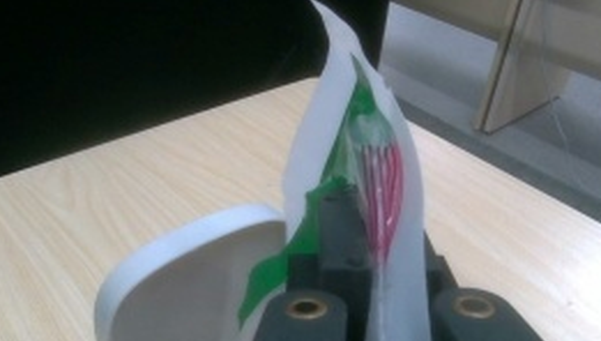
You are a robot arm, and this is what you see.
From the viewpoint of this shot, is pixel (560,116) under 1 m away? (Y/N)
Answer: N
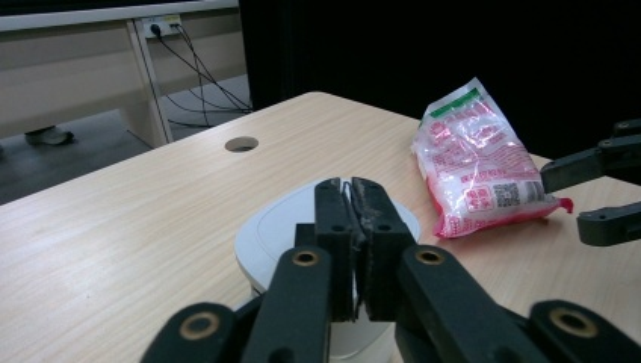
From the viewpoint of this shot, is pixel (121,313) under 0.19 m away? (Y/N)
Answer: N
